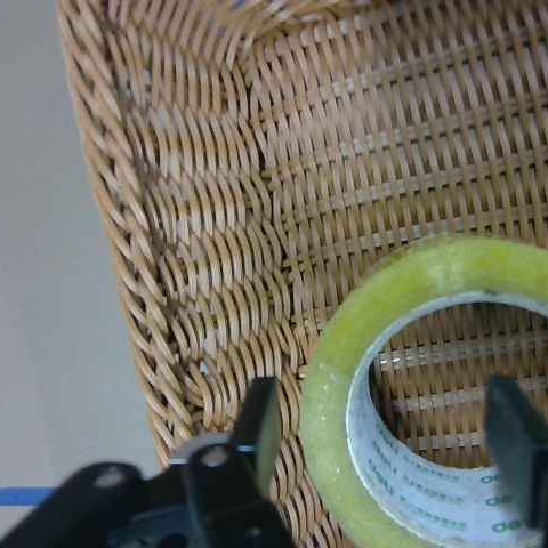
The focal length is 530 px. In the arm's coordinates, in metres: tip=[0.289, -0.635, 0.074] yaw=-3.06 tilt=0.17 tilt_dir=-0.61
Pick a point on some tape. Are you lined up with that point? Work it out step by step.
Tape: at (393, 499)
Spot straight below the gripper: (396, 350)
Error right in the image: about 0.002 m
Error up in the image: about -0.042 m
Image right, in the arm's axes = (cos(yaw), sin(yaw)) = (cos(-3.06), sin(-3.06)) = (-0.997, -0.082)
Image up, in the arm's axes = (-sin(yaw), cos(yaw)) = (0.082, -0.997)
Move = error right * image right + error up * image up = 0.002 * (-0.997, -0.082) + (-0.042) * (0.082, -0.997) = (-0.005, 0.042) m
New position = tip + move = (0.289, -0.635) + (-0.005, 0.042) = (0.284, -0.593) m
Distance to move = sqrt((-0.005)^2 + 0.042^2) = 0.042 m
Lined up (within 0.02 m)? 0.042 >= 0.02, so no
